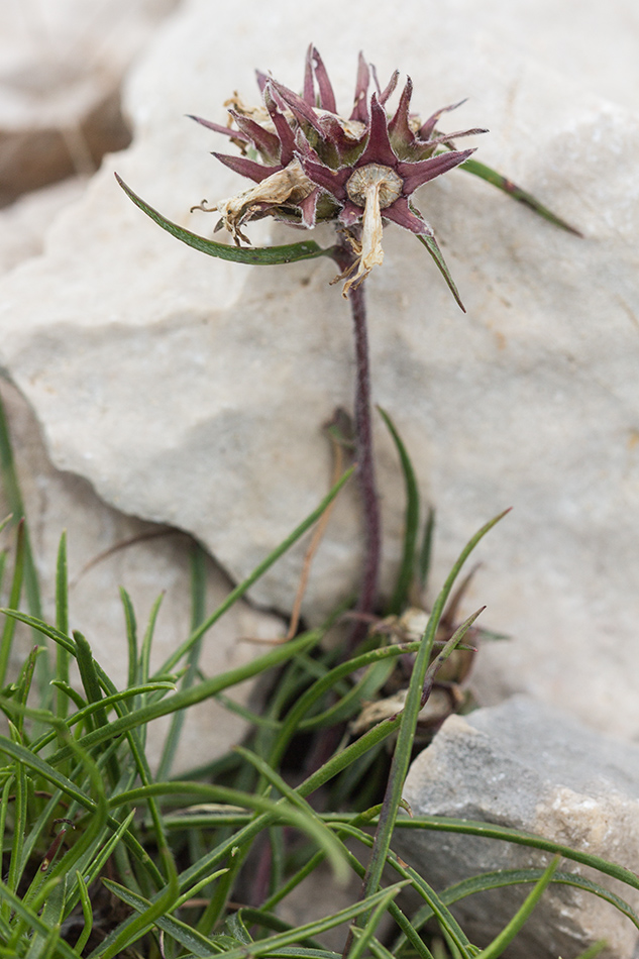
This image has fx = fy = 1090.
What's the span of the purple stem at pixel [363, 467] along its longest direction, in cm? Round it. approximately 5 centimetres
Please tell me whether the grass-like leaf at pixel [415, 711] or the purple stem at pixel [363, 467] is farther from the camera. the purple stem
